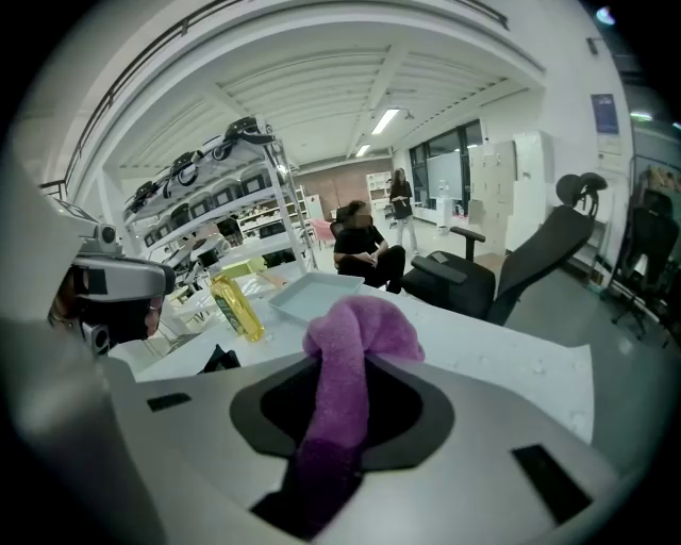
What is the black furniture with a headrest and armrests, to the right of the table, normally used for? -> It is normally used for sitting on, such as when working at a desk.
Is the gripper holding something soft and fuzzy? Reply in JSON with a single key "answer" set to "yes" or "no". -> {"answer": "yes"}
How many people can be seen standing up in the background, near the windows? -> One person
Depth of the point at x=225, y=356 from the viewer? I need it in centimetres. Number only. -> 16.1
